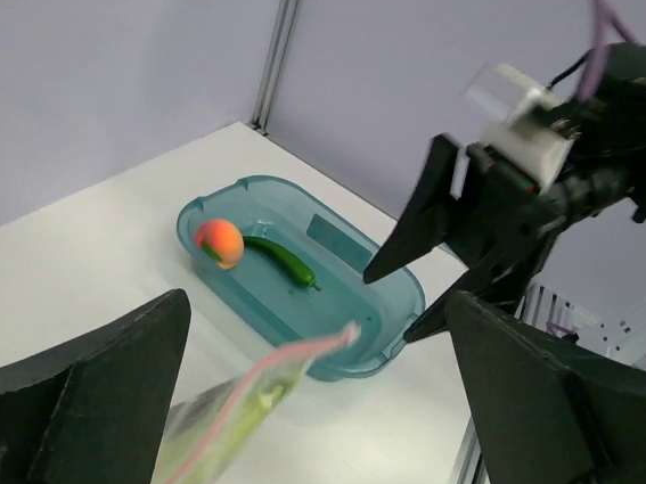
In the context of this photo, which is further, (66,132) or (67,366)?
(66,132)

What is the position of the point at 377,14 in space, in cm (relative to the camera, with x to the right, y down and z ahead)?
(10.4, -43.2, 83.9)

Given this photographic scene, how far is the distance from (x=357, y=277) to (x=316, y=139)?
1.379ft

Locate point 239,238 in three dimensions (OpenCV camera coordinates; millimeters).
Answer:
(-125, -5, 672)

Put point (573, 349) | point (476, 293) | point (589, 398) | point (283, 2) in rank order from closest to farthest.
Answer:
1. point (589, 398)
2. point (573, 349)
3. point (476, 293)
4. point (283, 2)

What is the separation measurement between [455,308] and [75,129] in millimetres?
668

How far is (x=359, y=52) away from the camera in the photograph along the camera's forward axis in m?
0.89

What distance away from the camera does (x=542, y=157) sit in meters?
0.26

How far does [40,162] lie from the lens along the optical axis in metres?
0.62

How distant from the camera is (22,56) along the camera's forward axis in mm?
523

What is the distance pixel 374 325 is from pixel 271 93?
1.979 feet

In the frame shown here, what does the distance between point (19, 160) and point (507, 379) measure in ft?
2.24

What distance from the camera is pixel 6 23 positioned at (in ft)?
1.60

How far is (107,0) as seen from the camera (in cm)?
57.6

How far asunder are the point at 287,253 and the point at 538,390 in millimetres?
644

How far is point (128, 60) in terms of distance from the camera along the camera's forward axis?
65.7 cm

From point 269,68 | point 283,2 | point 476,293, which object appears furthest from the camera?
point 269,68

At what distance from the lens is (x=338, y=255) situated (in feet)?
2.48

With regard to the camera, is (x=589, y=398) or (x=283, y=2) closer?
(x=589, y=398)

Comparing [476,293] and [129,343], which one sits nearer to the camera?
[129,343]

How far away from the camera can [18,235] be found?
24.65 inches

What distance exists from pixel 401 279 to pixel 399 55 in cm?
44.7

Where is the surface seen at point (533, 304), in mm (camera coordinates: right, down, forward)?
(422, 125, 879)
